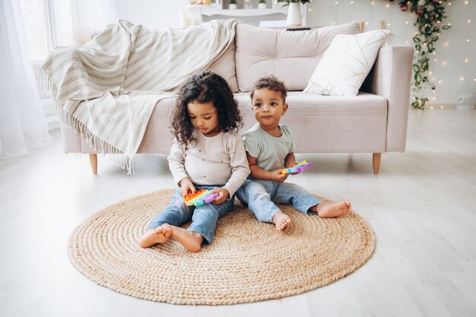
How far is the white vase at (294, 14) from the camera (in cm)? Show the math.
Endpoints: (294, 2), (294, 27)
True span ≈ 24.0 cm
Span in pixels = 27 − 2 = 25 px
Focal length ≈ 400 px
Depth = focal length × true span ÷ span in pixels = 400 × 24.0 ÷ 25 = 384.0 cm
